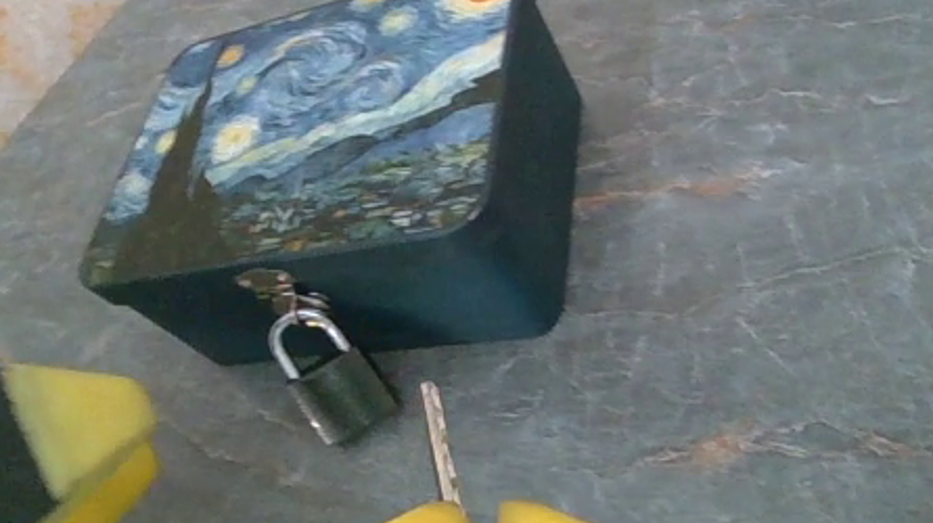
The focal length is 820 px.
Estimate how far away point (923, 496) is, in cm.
21.9
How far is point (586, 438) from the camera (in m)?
0.27
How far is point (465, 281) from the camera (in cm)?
26.5
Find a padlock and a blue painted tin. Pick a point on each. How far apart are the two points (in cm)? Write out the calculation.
Padlock: at (333, 388), depth ≈ 29.8 cm
Blue painted tin: at (339, 141), depth ≈ 28.5 cm
Offset across the image ≈ 8.8 cm
Depth offset = 29.8 − 28.5 = 1.3 cm
Distance = √(offset across the image² + depth offset²) = √(8.8² + 1.3²) = 8.9 cm
